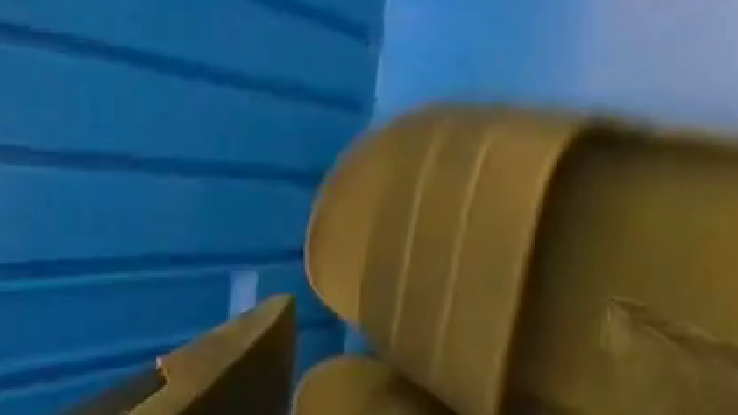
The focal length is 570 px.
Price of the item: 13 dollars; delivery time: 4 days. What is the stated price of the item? The stated price of the item is 13 dollars.
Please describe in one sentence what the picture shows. The picture is a blurry close-up of olive-brown objects, the largest resembling a slide sandal with a broad band, in front of a blue surface with dark horizontal grooves.
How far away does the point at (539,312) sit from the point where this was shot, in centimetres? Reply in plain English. The point at (539,312) lies at roughly 15.8cm from the camera.
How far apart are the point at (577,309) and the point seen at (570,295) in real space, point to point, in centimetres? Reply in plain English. Measured in 3D, the distance from the point at (577,309) to the point seen at (570,295) is 0.4cm.
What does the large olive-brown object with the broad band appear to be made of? It appears to be made of a smooth rubber or plastic material.
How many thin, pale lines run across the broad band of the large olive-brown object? Two thin, pale lines run across the band.
